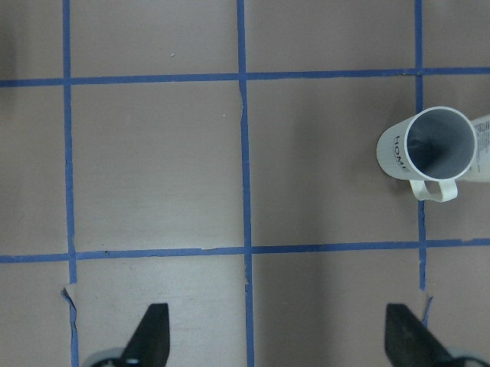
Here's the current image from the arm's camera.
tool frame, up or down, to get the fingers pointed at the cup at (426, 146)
up
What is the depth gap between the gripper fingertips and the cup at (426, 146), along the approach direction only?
around 330 millimeters
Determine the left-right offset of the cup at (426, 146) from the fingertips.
right by 227 millimeters
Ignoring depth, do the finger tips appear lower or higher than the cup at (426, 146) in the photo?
lower
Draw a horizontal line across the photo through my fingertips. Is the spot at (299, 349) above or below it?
below
